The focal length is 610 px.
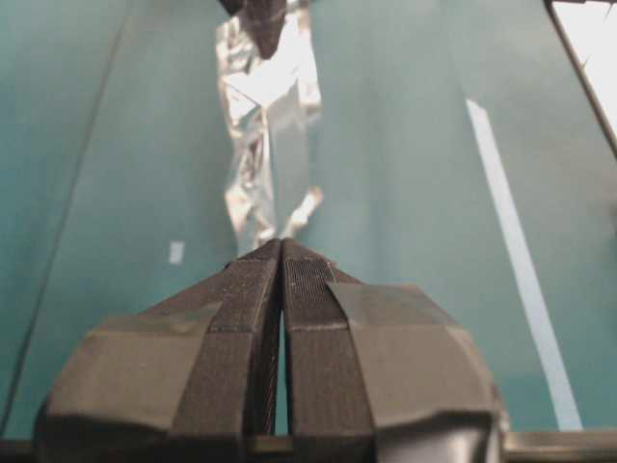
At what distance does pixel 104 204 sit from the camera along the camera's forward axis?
443mm

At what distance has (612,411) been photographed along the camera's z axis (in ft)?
1.204

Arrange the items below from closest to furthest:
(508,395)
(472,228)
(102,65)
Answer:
(508,395), (472,228), (102,65)

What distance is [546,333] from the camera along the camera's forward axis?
0.399m

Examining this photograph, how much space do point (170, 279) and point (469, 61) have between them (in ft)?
1.249

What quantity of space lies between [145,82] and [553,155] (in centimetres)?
35.9

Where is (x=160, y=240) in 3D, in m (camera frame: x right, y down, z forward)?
(-0.095, 0.009, 0.424)

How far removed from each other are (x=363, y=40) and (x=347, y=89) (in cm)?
8.7

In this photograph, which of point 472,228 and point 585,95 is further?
point 585,95

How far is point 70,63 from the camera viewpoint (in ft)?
1.818

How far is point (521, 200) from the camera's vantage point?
48.1 cm

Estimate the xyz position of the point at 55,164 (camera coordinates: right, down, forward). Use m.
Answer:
(-0.184, -0.048, 0.466)

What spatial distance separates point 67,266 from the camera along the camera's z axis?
1.323 feet

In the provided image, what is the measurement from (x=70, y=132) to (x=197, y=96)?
11.0cm

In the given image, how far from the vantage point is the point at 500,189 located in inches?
19.13

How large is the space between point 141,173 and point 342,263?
0.169 meters

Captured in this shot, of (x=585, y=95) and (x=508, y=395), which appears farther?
(x=585, y=95)

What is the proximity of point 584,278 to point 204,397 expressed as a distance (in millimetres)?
425

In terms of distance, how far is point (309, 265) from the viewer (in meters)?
0.120

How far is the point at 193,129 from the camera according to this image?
19.86 inches

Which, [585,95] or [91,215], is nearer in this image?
[91,215]

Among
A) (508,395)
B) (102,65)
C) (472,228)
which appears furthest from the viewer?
(102,65)

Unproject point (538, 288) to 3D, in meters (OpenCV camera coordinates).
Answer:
(0.166, 0.042, 0.423)
